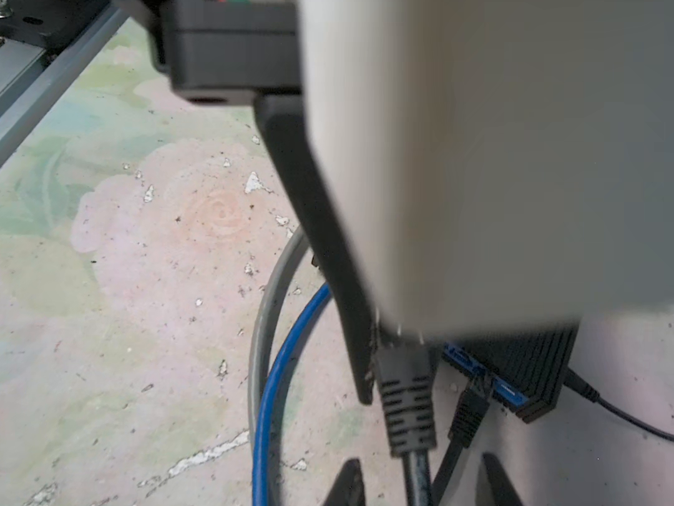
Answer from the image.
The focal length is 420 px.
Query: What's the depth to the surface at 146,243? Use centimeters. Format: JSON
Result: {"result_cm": 24.5}
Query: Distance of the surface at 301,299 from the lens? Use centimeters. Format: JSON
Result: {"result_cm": 23.6}
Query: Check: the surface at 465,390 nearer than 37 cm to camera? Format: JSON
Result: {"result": true}
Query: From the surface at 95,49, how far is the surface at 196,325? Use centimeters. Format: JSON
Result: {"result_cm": 21.2}
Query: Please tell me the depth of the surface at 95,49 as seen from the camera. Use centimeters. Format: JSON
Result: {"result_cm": 32.0}
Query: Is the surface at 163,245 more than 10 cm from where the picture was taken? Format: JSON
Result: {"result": true}
